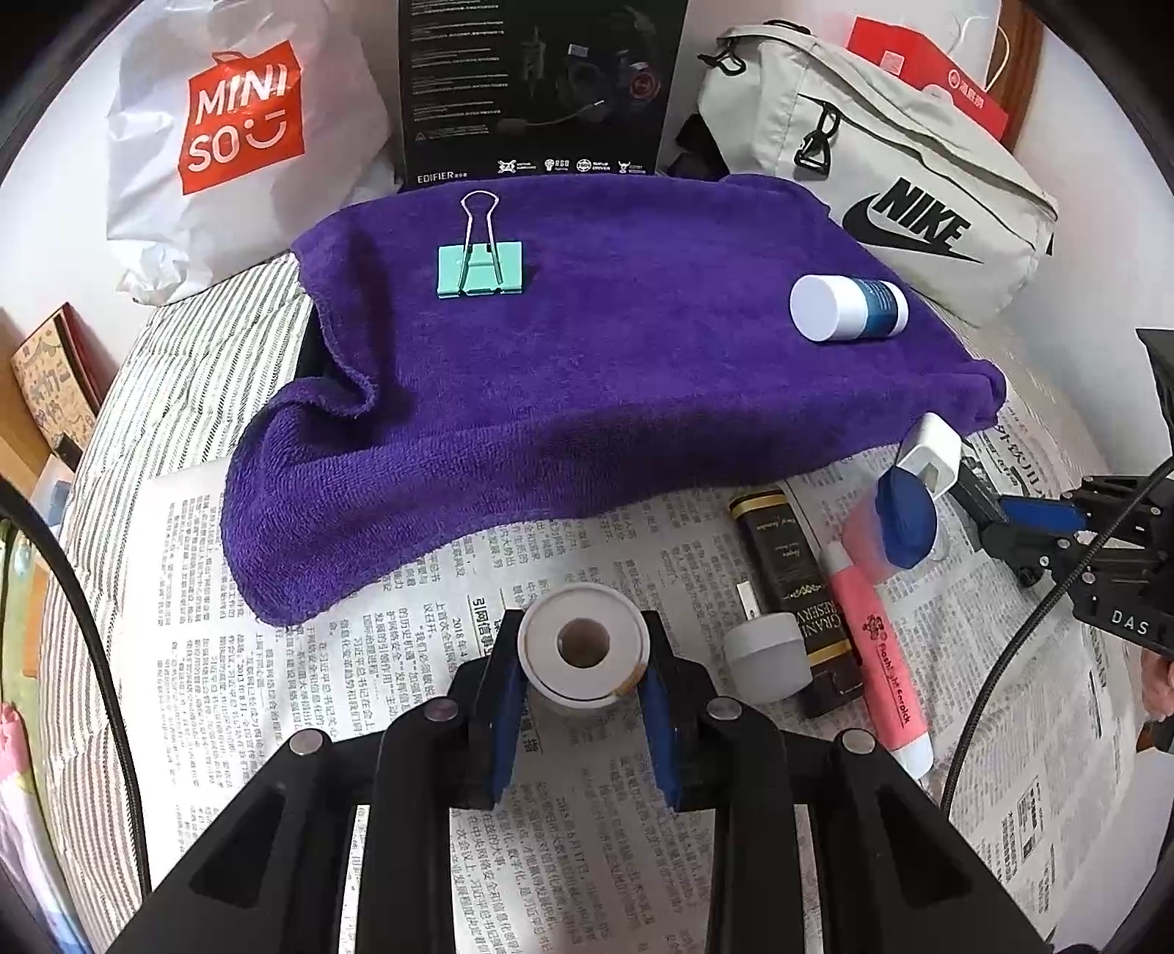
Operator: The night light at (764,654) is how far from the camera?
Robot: 109 millimetres
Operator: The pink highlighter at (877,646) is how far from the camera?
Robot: 117 millimetres
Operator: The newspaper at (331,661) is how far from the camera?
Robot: 115 millimetres
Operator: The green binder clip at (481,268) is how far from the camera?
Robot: 192 millimetres
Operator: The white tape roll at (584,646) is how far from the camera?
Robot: 106 millimetres
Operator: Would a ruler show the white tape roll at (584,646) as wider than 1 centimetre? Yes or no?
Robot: Yes
